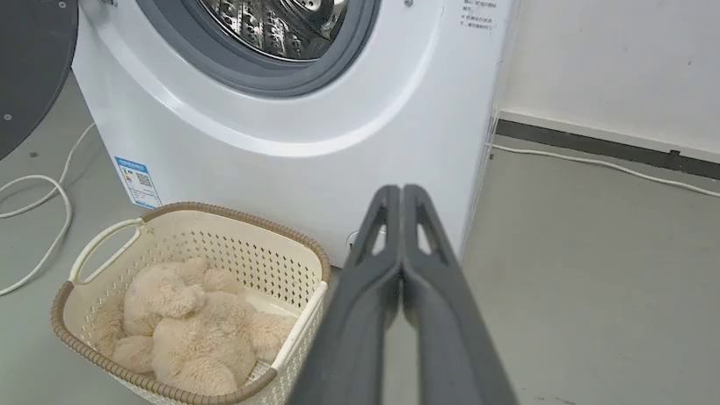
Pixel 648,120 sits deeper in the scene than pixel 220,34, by 28 cm.
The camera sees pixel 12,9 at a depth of 48 cm.
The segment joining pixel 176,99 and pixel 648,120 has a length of 92 cm.
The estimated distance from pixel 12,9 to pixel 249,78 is 26 cm.
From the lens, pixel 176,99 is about 62 cm away.
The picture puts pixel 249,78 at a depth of 55 cm.
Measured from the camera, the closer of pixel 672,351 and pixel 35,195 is pixel 672,351.
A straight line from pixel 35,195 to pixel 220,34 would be 60 cm long.
